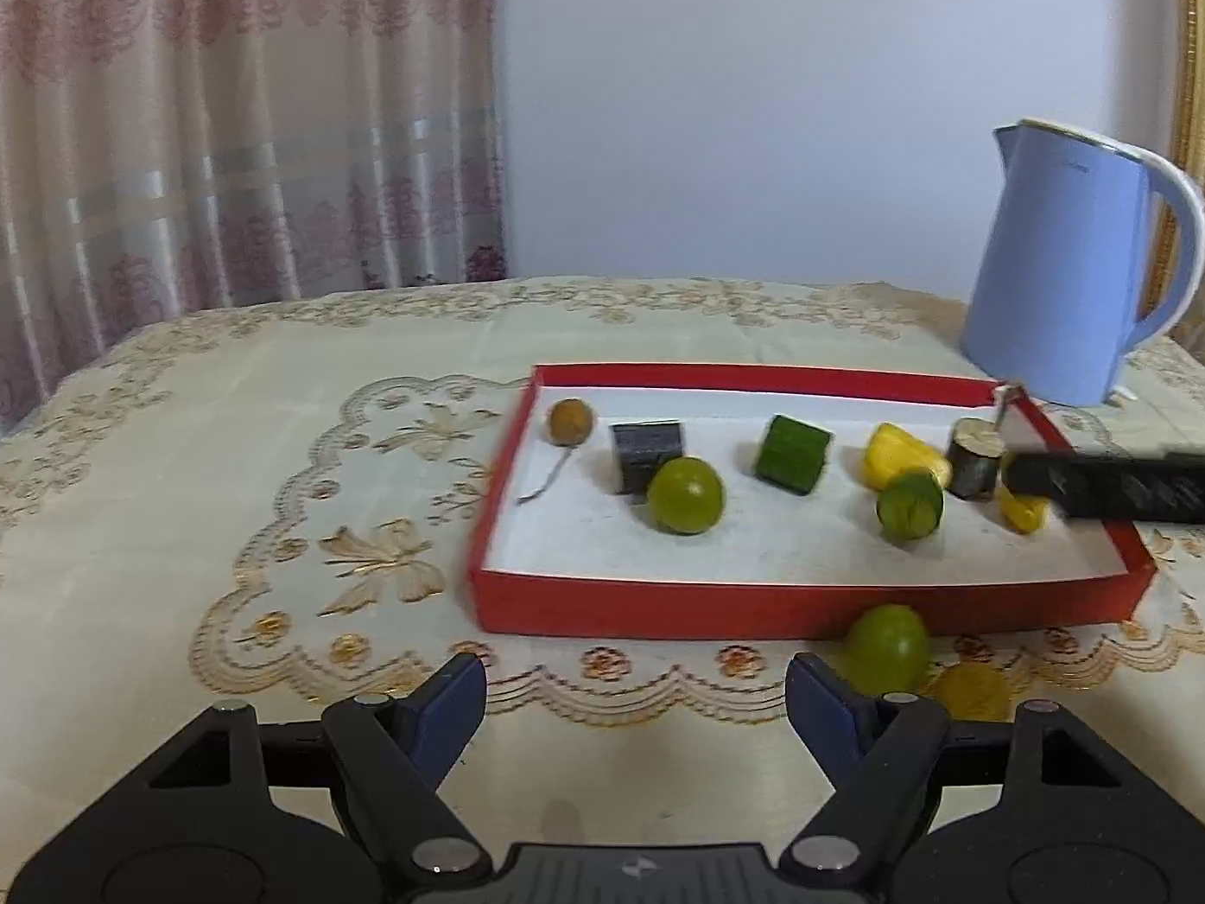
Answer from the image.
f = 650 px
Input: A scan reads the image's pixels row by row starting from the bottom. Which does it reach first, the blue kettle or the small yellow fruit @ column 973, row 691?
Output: the small yellow fruit
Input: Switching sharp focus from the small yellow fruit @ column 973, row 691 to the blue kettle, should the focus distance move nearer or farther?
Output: farther
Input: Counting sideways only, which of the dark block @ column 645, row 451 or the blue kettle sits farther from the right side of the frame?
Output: the dark block
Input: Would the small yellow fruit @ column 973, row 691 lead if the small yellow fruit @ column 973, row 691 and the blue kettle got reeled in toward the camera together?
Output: yes
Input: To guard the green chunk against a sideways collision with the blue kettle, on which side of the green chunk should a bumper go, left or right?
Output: right
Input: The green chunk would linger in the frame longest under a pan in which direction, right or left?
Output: right
